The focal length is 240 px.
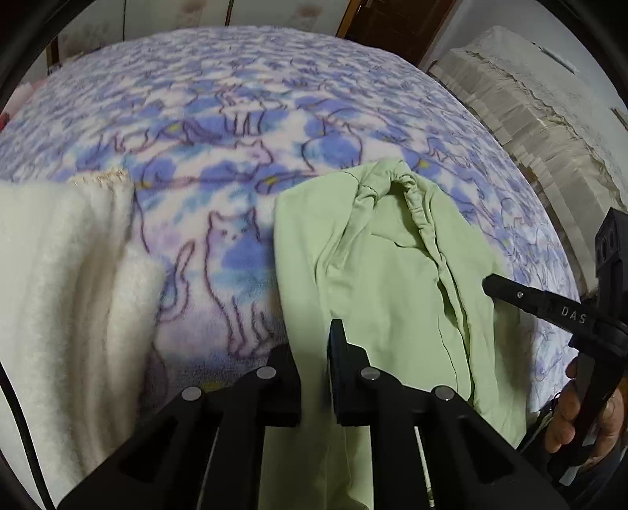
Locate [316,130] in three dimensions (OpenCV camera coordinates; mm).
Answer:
(4, -145, 232)

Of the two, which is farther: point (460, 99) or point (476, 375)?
point (460, 99)

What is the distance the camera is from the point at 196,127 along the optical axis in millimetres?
190

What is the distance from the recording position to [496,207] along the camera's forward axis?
275 mm

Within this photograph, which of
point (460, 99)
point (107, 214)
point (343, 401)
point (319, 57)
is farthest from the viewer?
point (460, 99)

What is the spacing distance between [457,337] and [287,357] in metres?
0.126

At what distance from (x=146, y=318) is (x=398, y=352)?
0.143m

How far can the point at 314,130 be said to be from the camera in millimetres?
232

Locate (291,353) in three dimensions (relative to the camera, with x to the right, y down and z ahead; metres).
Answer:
(-0.008, 0.036, 0.094)

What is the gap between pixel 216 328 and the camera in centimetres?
12.3

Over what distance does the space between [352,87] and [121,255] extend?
0.433 m

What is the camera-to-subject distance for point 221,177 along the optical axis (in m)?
0.170

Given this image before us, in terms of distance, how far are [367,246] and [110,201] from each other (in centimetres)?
17.2

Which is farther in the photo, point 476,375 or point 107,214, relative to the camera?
point 476,375

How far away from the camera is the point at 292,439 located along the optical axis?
90 mm

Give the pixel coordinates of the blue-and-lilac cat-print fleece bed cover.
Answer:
(243, 118)

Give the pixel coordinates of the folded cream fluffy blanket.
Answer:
(67,275)

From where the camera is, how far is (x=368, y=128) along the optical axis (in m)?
0.266

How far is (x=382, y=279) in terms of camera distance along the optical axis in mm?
151
